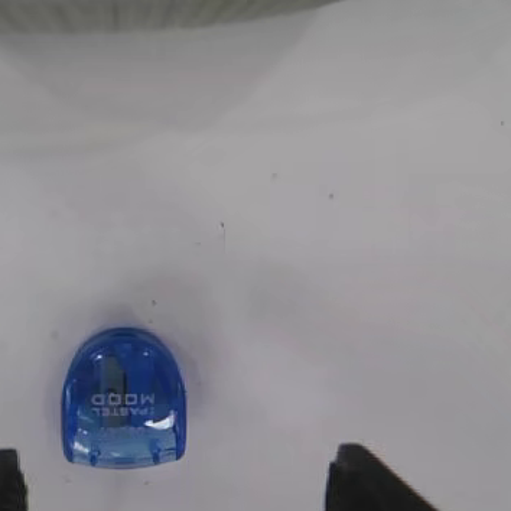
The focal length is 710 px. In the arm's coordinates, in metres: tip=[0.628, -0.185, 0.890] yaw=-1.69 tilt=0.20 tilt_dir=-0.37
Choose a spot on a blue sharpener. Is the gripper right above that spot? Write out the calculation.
Blue sharpener: pixel (126, 400)
Where the gripper would land: (153, 336)
Offset right in the image: about -0.008 m
Offset up in the image: about -0.016 m
Image right, in the arm's axes = (cos(yaw), sin(yaw)) = (cos(-1.69), sin(-1.69)) = (-0.119, -0.993)
Image up, in the arm's axes = (-sin(yaw), cos(yaw)) = (0.993, -0.119)
Move = offset right * image right + offset up * image up = -0.008 * (-0.119, -0.993) + (-0.016) * (0.993, -0.119) = (-0.015, 0.010) m
Goal = tip + move = (0.628, -0.185) + (-0.015, 0.010) = (0.613, -0.175) m
Distance to move = sqrt((-0.015)^2 + 0.010^2) = 0.018 m
Lined up (within 0.02 m)? 0.018 < 0.02, so yes
